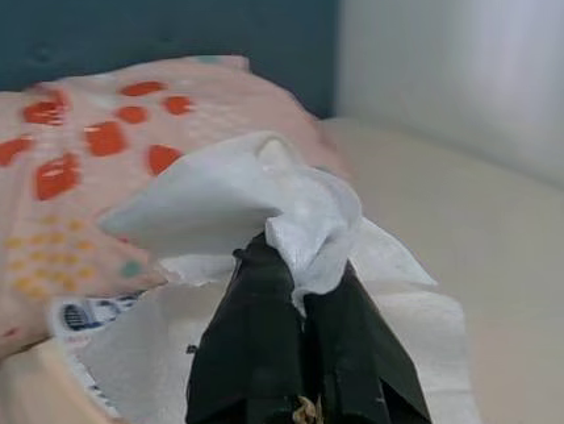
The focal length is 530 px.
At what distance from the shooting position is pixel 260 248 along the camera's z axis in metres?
0.09

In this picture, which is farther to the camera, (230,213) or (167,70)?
(167,70)

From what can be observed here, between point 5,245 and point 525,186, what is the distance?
80.0 centimetres

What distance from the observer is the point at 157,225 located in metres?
0.11

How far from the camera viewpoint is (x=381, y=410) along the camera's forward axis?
0.07 metres

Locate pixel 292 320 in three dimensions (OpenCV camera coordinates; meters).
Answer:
(0.001, 0.014, 0.073)

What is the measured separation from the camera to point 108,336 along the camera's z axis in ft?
0.40

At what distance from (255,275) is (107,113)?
711 millimetres

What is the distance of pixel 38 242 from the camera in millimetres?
610

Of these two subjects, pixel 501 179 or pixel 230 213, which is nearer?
pixel 230 213

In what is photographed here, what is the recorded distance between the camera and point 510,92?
37.00 inches

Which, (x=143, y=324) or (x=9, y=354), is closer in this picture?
(x=143, y=324)

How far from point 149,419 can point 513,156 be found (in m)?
0.97

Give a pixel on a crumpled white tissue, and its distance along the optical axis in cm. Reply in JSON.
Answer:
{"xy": [258, 199], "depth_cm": 9.9}

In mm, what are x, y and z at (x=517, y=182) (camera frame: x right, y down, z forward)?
(393, -51, 941)

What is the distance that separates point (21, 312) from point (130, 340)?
1.808 feet

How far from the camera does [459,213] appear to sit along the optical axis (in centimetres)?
85.2

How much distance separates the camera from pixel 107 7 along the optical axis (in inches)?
31.83
